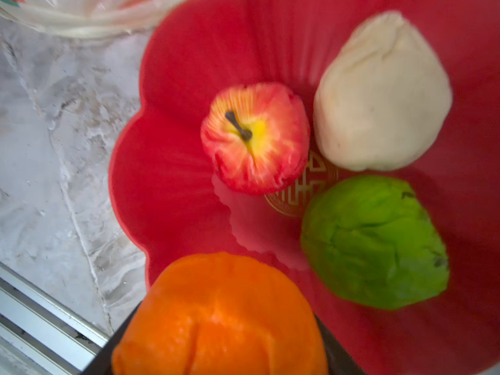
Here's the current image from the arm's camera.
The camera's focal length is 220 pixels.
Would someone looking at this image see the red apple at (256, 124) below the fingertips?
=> no
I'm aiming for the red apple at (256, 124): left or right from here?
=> right
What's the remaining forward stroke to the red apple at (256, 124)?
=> 54 millimeters
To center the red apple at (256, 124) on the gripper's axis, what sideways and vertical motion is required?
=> 17 millimeters to the right, then 64 millimeters up
